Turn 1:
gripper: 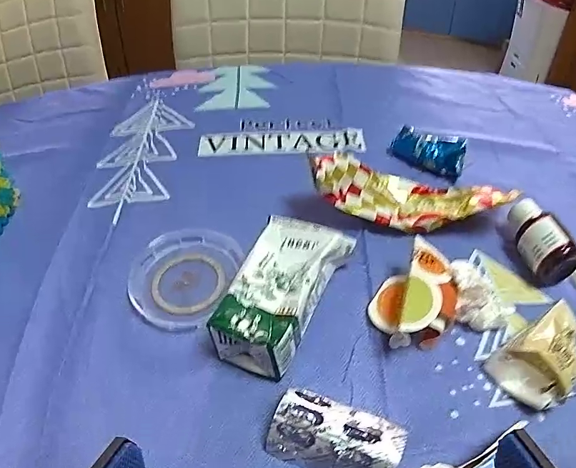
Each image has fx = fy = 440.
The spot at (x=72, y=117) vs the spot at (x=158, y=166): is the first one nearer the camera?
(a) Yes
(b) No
b
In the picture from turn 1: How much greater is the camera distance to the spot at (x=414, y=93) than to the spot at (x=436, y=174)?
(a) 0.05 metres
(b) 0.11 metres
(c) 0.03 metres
b
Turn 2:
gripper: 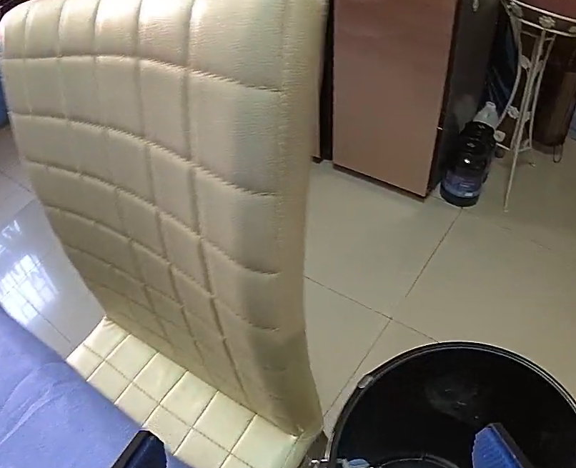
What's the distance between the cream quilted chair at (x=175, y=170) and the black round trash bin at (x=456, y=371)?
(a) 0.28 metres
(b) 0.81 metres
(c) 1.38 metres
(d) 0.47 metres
a
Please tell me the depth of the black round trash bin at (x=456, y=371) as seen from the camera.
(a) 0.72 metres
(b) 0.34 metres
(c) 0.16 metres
b
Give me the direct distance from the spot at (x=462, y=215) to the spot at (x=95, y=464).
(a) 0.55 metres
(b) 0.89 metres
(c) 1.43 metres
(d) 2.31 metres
c
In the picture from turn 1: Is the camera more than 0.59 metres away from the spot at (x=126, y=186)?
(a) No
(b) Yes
a
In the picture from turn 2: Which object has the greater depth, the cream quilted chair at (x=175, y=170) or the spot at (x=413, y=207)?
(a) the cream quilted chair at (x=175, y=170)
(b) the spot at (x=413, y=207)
b
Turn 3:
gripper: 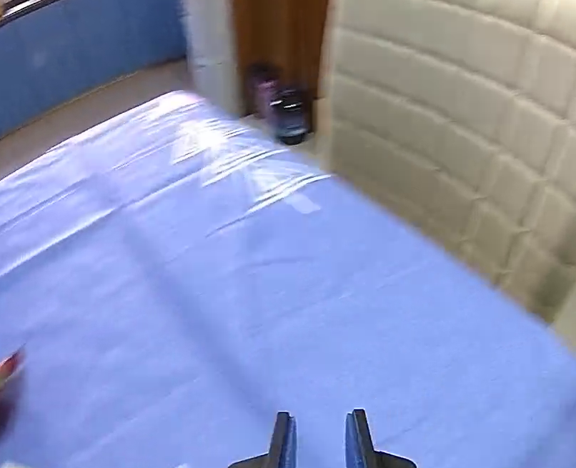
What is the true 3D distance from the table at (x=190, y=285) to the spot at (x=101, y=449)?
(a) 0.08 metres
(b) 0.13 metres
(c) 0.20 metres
b
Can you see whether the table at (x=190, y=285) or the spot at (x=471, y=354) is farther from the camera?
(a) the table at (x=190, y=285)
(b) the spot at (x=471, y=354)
a
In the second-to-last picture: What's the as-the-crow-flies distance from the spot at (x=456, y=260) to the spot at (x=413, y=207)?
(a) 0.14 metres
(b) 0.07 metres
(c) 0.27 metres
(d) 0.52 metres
c
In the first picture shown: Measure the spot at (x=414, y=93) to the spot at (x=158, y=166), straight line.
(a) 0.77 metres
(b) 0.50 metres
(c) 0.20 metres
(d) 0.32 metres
d
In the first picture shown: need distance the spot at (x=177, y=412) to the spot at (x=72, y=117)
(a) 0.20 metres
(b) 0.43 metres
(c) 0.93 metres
b
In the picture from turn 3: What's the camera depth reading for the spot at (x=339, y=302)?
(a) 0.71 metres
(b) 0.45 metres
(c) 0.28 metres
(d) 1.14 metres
c
